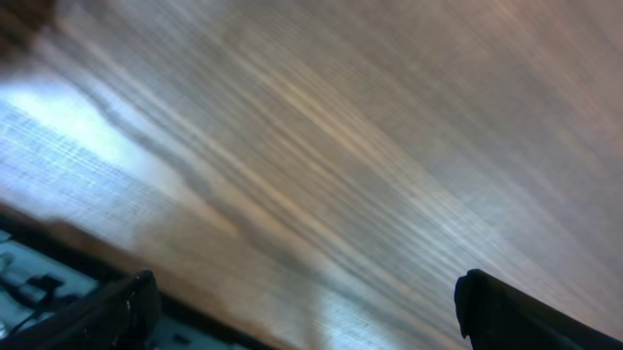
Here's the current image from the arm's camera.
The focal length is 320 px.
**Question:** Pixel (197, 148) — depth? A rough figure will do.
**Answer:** 257 mm

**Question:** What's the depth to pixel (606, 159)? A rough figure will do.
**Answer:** 298 mm

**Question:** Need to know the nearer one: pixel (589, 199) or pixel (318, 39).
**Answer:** Pixel (318, 39)

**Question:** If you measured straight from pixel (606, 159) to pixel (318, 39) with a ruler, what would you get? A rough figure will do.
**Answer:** 296 mm

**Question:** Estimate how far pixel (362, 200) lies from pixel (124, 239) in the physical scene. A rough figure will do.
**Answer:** 212 mm

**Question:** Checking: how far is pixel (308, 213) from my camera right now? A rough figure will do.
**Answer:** 283 mm

